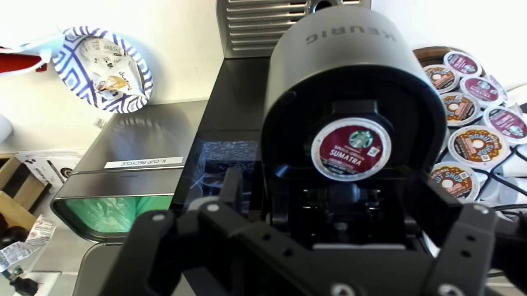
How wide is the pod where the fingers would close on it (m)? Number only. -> 0.051
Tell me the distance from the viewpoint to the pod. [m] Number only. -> 0.194
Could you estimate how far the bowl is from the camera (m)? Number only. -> 0.485
